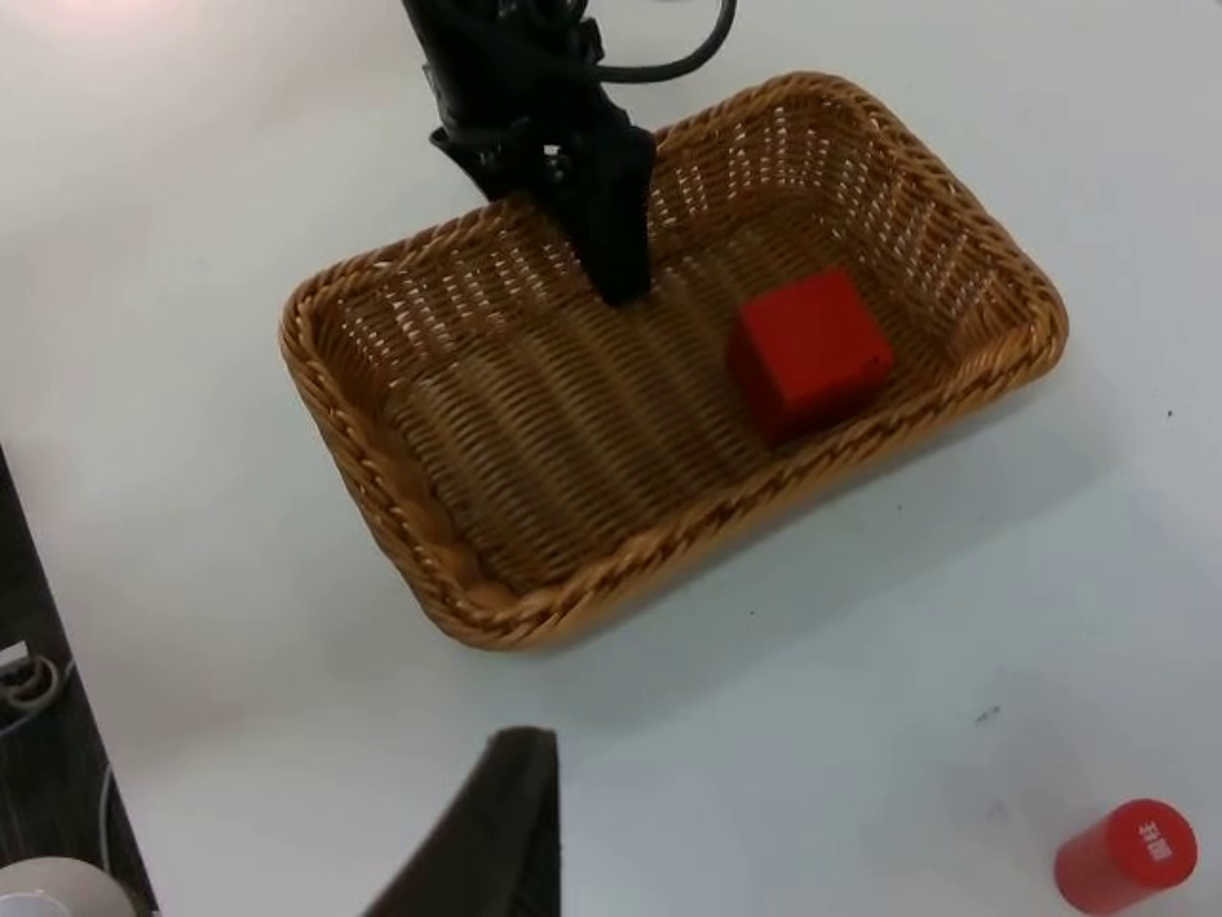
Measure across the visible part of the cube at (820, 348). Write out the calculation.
Physical size ≈ 6.7 cm
Edges: (738, 390), (874, 321)
Size in the image = sqrt((874 - 738)^2 + (390 - 321)^2) = 153 px
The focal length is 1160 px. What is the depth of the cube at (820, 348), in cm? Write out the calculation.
Depth = focal length * physical size / size in the image = 1160 * 6.7 / 153 = 50.8 cm
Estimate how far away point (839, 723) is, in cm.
46.8
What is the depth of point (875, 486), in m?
0.523
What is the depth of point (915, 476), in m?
0.525
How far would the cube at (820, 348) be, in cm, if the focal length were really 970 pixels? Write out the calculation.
Depth = focal length * physical size / size in the image = 970 * 6.7 / 153 = 42.5 cm
